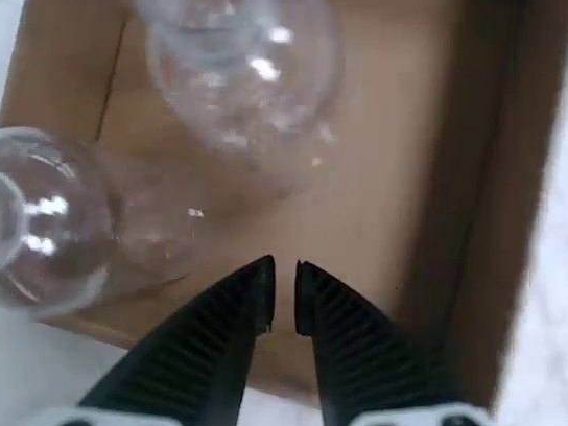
**Question:** Let me know the depth of point x=446, y=52. (Unit: mm) Use a full sentence.
**Answer:** The camera depth at point x=446, y=52 is 197 millimetres.

**Question:** How much distance separates the camera from point x=16, y=113 (mm)? Use a full sentence.
**Answer:** The depth of point x=16, y=113 is 171 millimetres.

**Question:** How far from the camera would you say point x=523, y=159 is (mm)? Use a full sentence.
**Answer:** Measured from the camera, point x=523, y=159 is 156 millimetres away.

**Question:** What distance is point x=380, y=178 from the camera at (mm)? Use a full sentence.
**Answer:** Looking through the camera, point x=380, y=178 is about 198 millimetres away.

**Question:** In this picture, how far from the camera is point x=206, y=212 (mm)? Use a full sentence.
**Answer:** The photo places point x=206, y=212 at a depth of 208 millimetres.

**Question:** Compute the depth of point x=292, y=174 in camera coordinates. (Unit: mm) Use a full sentence.
**Answer:** Point x=292, y=174 appears at a camera distance of 205 millimetres.

**Question:** how far away is point x=254, y=209 from the camera in this shot
(Unit: mm) Use a full sentence.
**Answer:** The camera depth at point x=254, y=209 is 205 millimetres.

